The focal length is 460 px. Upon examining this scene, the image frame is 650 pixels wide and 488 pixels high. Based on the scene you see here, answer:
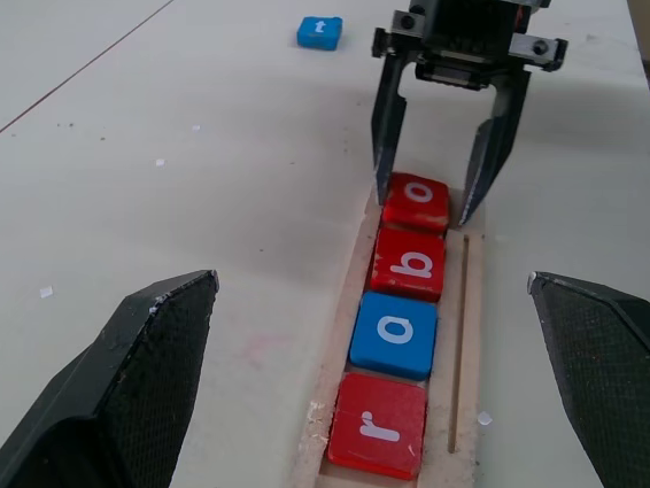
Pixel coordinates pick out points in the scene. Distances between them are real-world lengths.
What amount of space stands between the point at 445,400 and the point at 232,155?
17.4cm

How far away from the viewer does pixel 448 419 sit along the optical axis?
0.16 metres

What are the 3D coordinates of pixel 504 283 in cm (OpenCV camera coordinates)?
(8.4, 1.8, 21.0)

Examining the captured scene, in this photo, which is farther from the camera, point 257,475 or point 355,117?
point 355,117

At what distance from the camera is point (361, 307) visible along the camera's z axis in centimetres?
18.7

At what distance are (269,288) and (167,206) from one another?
0.246 ft

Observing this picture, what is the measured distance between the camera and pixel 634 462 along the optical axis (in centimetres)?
6.7

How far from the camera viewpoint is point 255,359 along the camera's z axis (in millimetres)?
181

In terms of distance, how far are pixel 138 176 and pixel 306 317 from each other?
0.13 meters

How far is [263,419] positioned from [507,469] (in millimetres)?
89

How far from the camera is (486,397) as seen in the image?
17.3 centimetres

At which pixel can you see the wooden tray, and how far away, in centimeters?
[467, 356], 17.8 centimeters

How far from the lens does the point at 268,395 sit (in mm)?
171

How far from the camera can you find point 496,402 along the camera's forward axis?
0.17 metres

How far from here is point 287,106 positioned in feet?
0.97

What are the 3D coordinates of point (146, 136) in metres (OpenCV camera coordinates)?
(-0.106, -0.064, 0.271)

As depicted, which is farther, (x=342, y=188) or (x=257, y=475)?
(x=342, y=188)

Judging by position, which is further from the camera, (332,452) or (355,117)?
(355,117)
